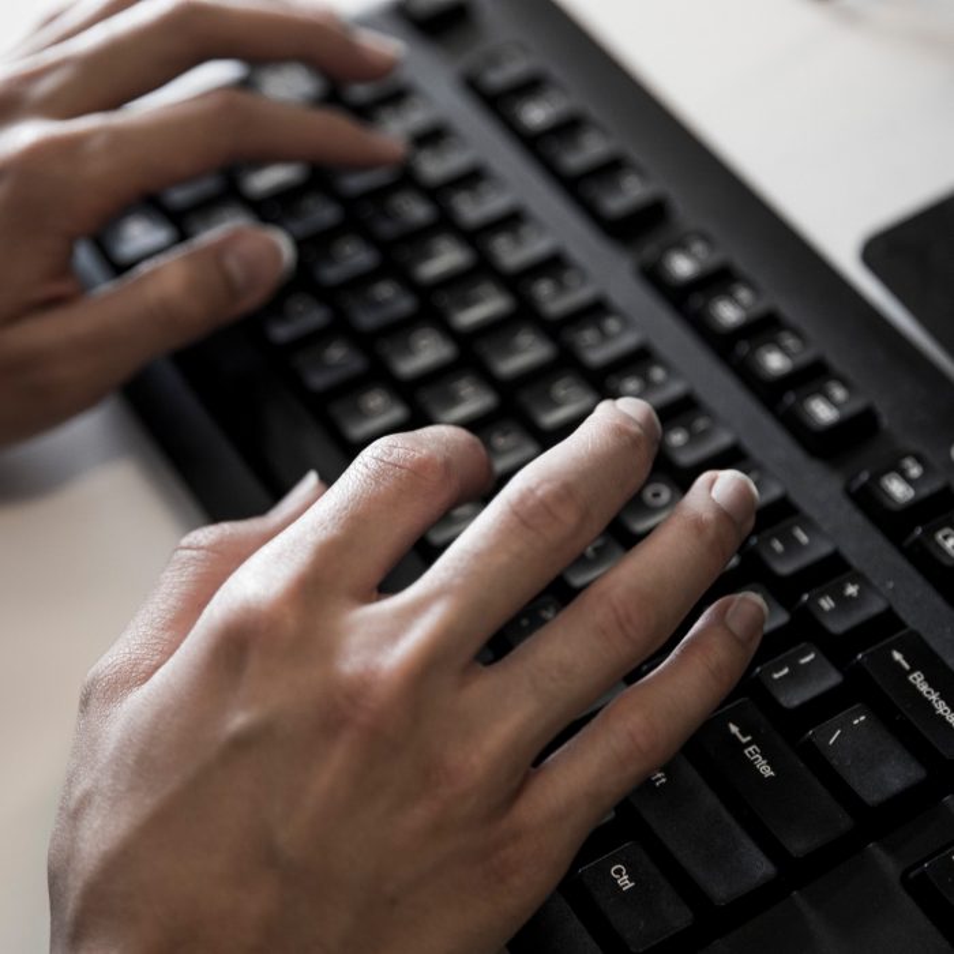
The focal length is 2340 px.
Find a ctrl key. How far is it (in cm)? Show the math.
Position in the image: (634, 898)
Edges: (594, 862), (673, 935)
Span in pixels = sqrt((673 - 594)^2 + (935 - 862)^2) = 108 px
Actual span ≈ 2.2 cm
Depth = focal length * actual span / span in pixels = 2340 * 2.2 / 108 = 47.7 cm
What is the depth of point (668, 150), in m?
0.611
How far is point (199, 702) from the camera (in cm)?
48.9
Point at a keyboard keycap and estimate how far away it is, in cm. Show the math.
Position in the image: (772, 780)
Edges: (714, 716), (827, 842)
Span in pixels = sqrt((827 - 714)^2 + (842 - 716)^2) = 169 px
Actual span ≈ 3.6 cm
Depth = focal length * actual span / span in pixels = 2340 * 3.6 / 169 = 49.8 cm
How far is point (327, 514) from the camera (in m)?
0.503
